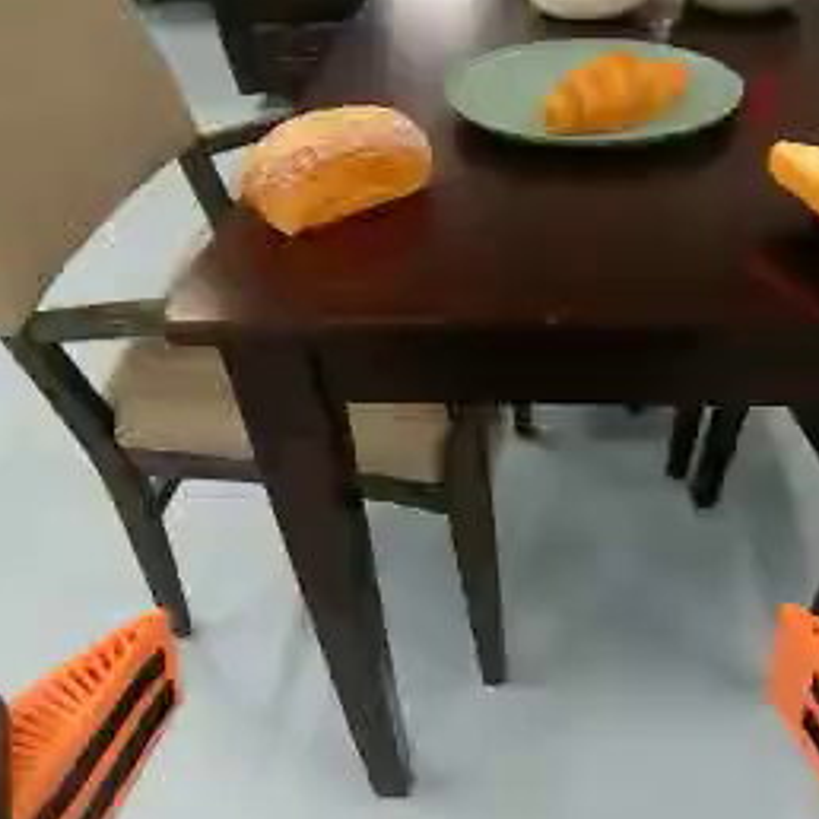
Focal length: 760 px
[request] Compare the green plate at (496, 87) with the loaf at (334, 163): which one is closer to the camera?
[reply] the loaf
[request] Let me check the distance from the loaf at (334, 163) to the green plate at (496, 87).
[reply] roughly 257 mm
